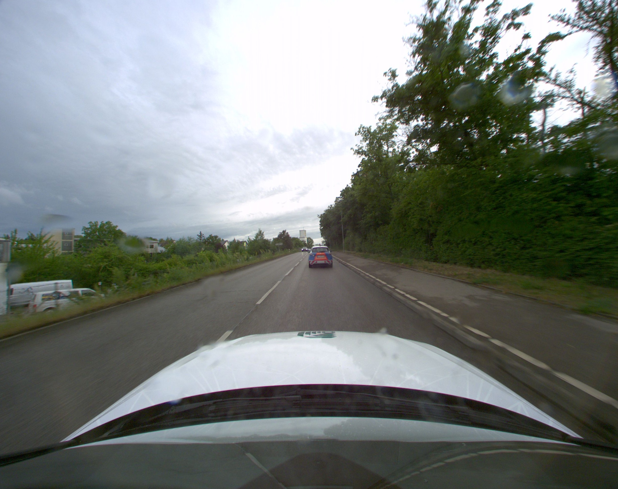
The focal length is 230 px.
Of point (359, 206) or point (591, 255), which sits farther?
point (359, 206)

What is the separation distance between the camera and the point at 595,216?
635 cm

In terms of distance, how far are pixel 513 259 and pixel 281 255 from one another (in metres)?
32.1

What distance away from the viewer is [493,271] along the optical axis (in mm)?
8343

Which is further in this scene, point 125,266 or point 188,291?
point 125,266

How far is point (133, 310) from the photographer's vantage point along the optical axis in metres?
6.11

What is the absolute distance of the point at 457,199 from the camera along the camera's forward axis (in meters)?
11.3

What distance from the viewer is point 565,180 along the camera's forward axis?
22.5ft

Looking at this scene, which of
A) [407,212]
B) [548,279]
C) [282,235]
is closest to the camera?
[548,279]

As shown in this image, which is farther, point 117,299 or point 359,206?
point 359,206

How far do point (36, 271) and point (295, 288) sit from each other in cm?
4051

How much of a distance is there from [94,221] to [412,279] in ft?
281

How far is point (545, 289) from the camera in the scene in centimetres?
537

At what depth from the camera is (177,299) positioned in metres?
7.12

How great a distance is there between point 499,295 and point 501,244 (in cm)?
359

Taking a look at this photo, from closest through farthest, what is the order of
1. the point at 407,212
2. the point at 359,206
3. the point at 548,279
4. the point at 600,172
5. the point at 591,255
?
the point at 591,255 < the point at 548,279 < the point at 600,172 < the point at 407,212 < the point at 359,206

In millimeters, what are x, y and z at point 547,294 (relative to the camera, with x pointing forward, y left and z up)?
(4978, -5047, -1078)

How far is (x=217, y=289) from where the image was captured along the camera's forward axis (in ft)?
28.8

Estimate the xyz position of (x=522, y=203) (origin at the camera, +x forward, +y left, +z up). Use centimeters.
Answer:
(720, -651, 122)

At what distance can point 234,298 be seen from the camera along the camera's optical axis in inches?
277

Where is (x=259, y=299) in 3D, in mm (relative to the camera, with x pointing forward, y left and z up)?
(6760, 1585, -1612)

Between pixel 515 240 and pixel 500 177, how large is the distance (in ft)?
7.81

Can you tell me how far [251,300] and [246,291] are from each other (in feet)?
4.50
